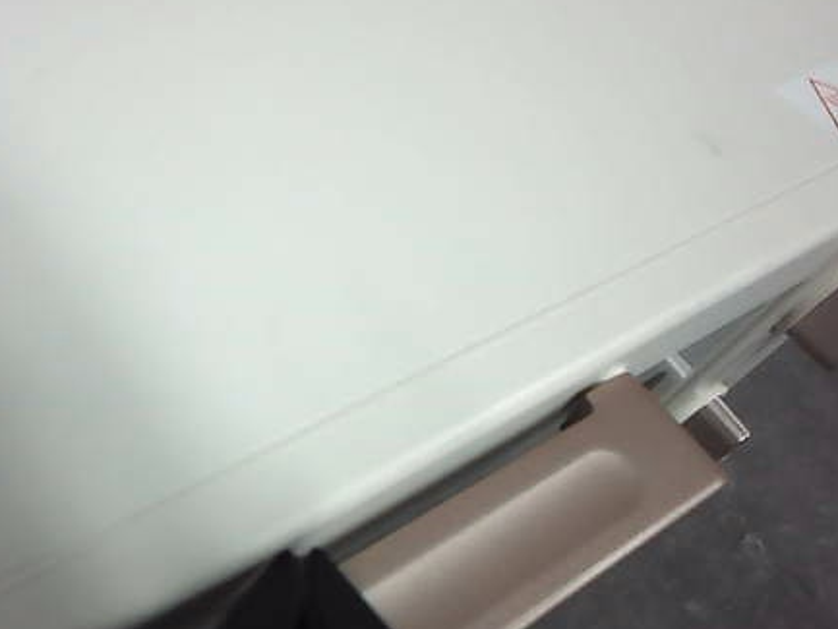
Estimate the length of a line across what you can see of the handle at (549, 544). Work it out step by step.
Physical size: about 2.1 cm
Edge pixels: (498, 472), (580, 587)
Apparent size = sqrt((580 - 498)^2 + (587 - 472)^2) = 141 px
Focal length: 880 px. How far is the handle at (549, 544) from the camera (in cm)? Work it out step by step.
Distance from the camera = focal length * physical size / apparent size = 880 * 2.1 / 141 = 13.1 cm
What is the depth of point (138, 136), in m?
0.153
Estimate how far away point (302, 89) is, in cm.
16.6
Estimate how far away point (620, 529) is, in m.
0.143
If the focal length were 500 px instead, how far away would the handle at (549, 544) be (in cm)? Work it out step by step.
Distance from the camera = focal length * physical size / apparent size = 500 * 2.1 / 141 = 7.4 cm
